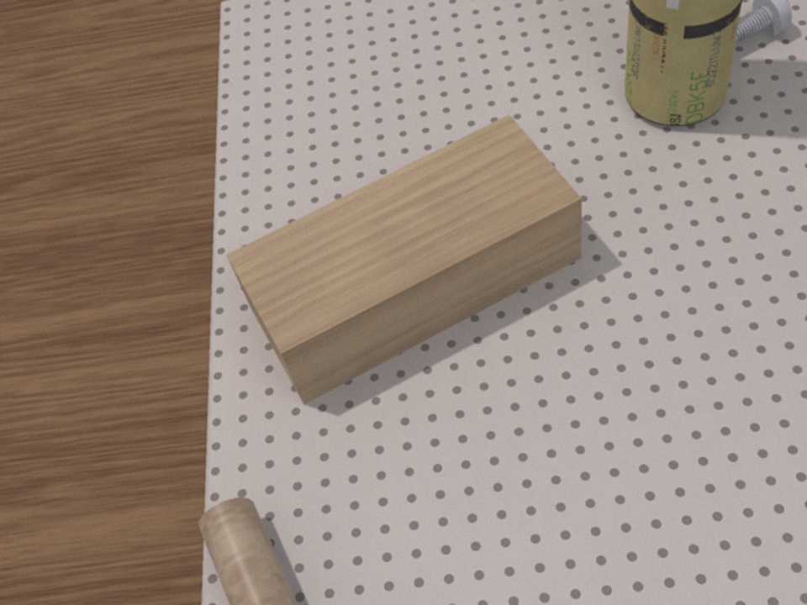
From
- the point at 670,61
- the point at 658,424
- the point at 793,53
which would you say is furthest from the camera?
the point at 793,53

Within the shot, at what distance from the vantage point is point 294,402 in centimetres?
49.4

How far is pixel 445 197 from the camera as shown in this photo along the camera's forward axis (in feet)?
1.61

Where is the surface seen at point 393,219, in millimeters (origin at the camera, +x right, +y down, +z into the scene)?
(-4, -38, 487)

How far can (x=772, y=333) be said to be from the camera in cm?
48.0

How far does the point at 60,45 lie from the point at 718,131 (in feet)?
4.83

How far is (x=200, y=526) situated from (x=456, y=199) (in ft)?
0.60

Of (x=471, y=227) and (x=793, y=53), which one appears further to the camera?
(x=793, y=53)

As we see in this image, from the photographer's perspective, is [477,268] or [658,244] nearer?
[477,268]

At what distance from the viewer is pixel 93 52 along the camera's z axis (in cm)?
175.6

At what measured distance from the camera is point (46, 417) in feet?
4.50

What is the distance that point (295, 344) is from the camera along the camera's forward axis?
1.497 feet

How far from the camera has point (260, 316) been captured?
0.47 meters

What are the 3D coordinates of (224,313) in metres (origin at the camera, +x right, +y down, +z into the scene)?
(-0.089, 0.005, 0.528)

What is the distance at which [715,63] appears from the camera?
1.700 ft

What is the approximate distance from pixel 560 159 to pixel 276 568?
0.845 ft

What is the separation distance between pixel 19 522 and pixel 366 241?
972mm
